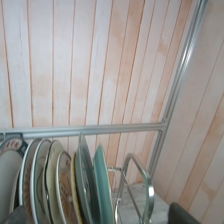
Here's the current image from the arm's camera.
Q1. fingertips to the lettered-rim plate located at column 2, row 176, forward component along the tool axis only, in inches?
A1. 5.5 inches or so.

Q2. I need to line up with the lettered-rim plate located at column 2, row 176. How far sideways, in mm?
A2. It's 171 millimeters left.

